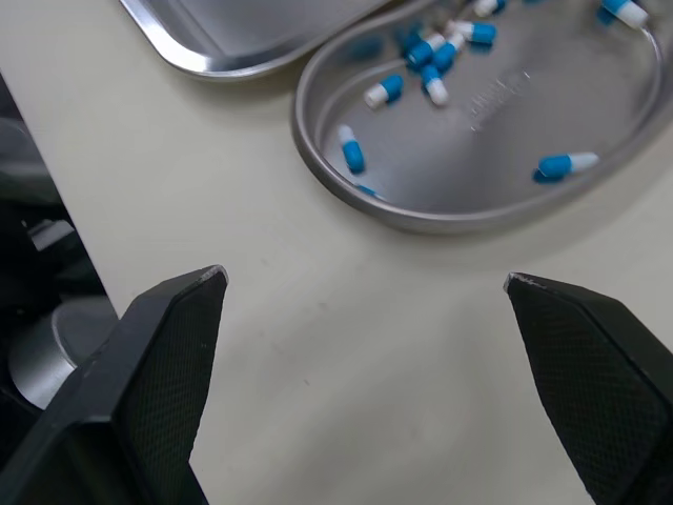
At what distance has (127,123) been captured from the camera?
0.209 metres

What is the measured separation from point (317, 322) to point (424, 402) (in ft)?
0.156

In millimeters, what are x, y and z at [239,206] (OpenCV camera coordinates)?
(-43, -21, 180)

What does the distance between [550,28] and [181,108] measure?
0.608 feet

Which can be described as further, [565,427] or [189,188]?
[189,188]

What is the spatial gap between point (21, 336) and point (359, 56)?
1.004 feet

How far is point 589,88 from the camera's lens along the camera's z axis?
0.180 meters

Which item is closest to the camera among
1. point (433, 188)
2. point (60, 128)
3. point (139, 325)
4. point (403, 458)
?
point (139, 325)

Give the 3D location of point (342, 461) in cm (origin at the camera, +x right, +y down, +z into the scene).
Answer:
(0.1, 6.8, 13.5)

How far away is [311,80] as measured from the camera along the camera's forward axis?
0.173 metres

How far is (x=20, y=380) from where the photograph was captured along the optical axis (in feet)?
0.951

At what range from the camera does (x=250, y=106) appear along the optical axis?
20.0 centimetres

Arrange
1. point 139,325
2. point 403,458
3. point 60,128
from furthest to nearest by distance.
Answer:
point 60,128
point 403,458
point 139,325

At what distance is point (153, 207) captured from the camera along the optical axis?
7.36 inches

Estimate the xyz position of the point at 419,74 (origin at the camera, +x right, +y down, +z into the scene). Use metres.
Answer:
(0.039, -0.086, 0.194)

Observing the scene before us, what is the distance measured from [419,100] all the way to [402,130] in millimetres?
19

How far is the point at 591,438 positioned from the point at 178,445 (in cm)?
7.1

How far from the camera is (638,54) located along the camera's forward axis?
7.20 inches

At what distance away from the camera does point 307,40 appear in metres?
0.180

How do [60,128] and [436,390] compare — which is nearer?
[436,390]

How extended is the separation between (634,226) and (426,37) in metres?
0.124

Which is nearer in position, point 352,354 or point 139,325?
point 139,325

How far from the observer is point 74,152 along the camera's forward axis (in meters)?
0.208
